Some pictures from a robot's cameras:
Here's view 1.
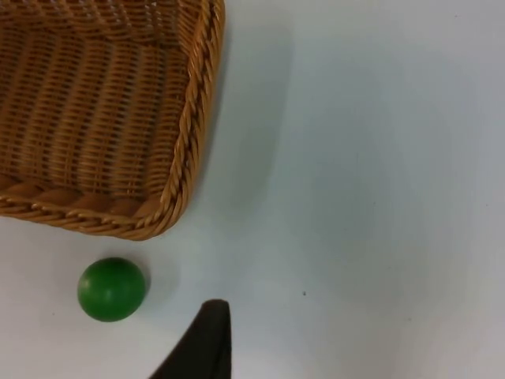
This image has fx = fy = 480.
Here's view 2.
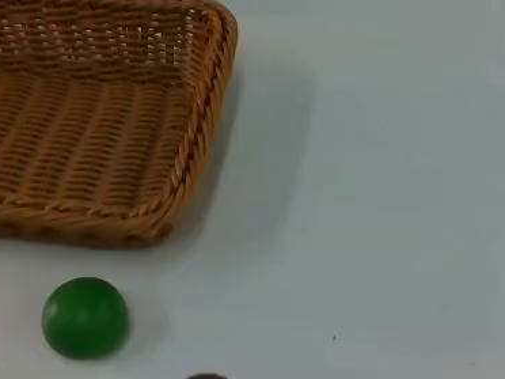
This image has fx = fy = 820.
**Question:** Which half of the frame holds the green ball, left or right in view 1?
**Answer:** left

